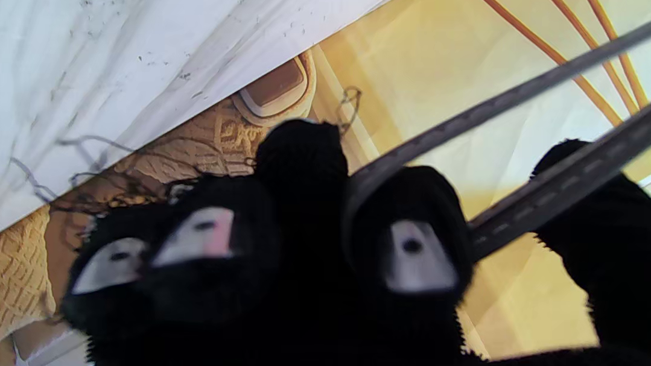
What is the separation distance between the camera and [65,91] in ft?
0.886

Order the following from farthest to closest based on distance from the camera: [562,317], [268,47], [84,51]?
[562,317]
[268,47]
[84,51]

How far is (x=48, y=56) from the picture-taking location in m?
0.222

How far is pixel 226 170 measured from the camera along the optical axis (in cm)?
48.2

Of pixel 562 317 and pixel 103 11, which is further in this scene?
pixel 562 317

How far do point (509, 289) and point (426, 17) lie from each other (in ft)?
1.317

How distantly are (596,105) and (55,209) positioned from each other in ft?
2.645

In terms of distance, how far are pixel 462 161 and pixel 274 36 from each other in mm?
297

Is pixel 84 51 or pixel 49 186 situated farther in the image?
pixel 49 186

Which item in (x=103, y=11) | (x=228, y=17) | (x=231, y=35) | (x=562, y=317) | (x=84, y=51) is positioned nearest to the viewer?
(x=103, y=11)

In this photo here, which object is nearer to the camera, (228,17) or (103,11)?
(103,11)

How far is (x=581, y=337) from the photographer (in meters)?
0.452

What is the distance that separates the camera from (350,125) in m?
0.468

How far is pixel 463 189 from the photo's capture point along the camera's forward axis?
0.456 metres

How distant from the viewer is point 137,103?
35.7cm

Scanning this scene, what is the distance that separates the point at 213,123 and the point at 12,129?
0.245 metres

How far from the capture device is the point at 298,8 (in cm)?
35.2

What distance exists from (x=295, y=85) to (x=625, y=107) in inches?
17.82

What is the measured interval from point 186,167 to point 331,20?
29.7 centimetres

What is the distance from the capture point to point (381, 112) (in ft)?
1.535

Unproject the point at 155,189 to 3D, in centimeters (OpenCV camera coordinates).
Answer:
(-25.9, 0.9, 49.5)

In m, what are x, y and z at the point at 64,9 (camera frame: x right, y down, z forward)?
(-0.160, -0.106, 0.192)

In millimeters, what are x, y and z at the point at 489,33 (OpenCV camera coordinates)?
(234, -214, 467)
